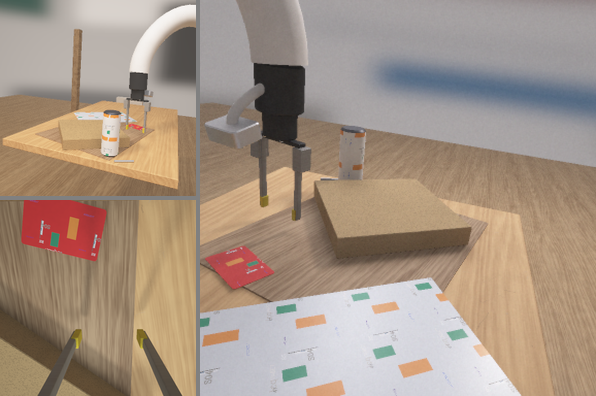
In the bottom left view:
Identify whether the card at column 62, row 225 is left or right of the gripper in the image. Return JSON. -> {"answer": "left"}
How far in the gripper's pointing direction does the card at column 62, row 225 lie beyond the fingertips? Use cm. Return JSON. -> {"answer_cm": 1.8}
